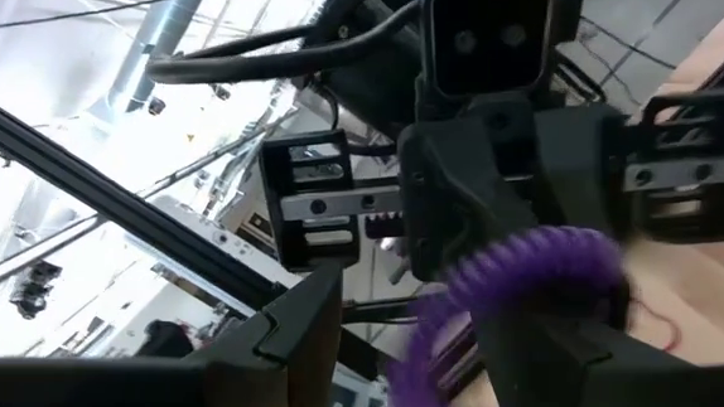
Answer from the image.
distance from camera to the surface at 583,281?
about 81 millimeters
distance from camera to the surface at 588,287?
about 82 millimeters
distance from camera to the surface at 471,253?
about 118 millimeters
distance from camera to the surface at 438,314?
about 86 millimeters
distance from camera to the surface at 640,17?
about 2531 millimeters
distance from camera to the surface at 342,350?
about 550 millimeters
